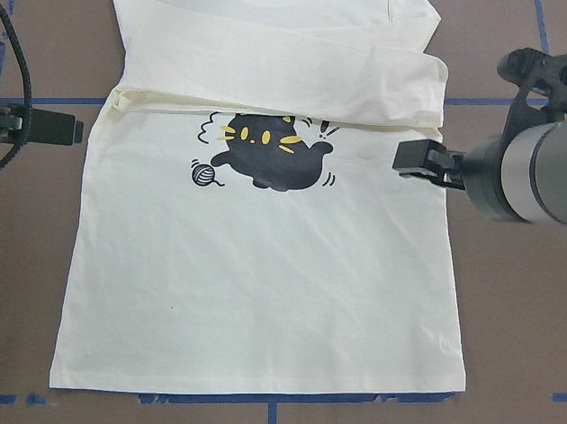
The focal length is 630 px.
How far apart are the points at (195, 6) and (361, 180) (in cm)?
36.5
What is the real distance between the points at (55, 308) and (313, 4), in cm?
56.6
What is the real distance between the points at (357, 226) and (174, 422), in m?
0.331
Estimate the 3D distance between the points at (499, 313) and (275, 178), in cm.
33.7
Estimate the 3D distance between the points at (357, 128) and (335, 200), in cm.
11.3
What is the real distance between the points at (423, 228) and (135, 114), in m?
0.428
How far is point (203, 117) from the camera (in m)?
0.885
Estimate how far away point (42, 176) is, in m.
0.855
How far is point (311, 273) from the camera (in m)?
0.810
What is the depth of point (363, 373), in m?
0.765
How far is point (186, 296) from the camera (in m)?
0.797
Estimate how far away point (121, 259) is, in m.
0.817
